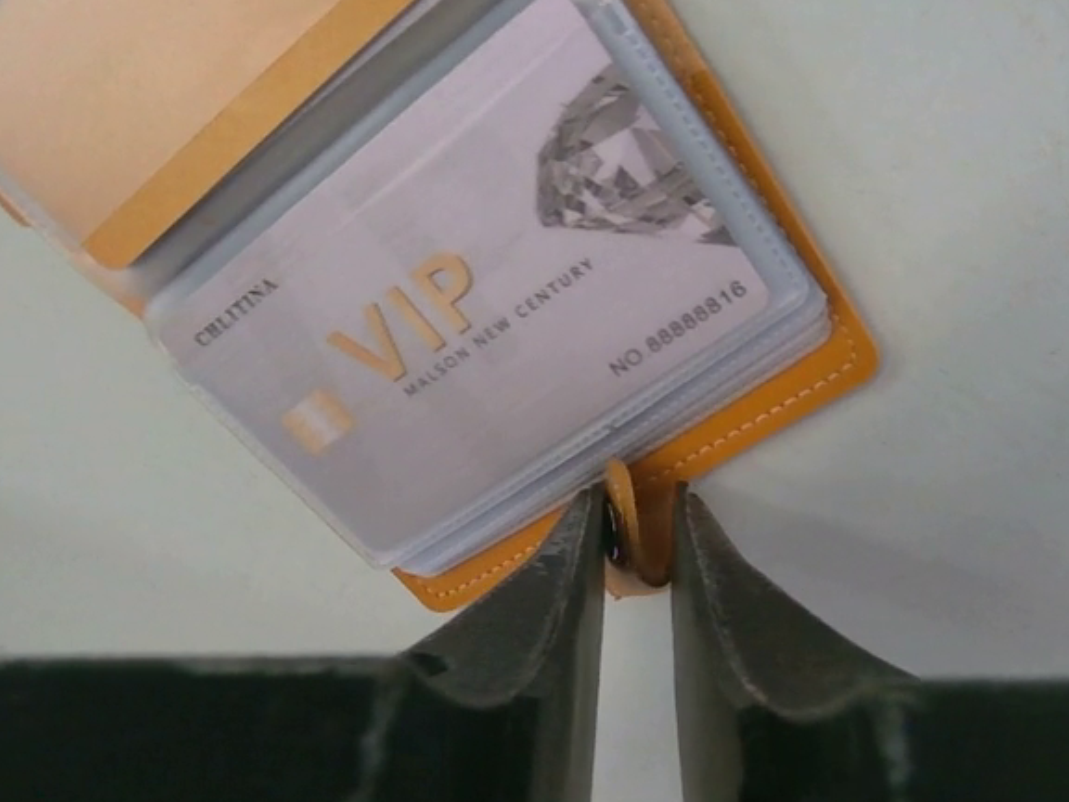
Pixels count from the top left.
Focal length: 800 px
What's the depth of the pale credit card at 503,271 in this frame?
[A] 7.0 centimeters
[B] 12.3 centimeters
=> [B]
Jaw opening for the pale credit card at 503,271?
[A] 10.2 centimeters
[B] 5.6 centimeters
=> [B]
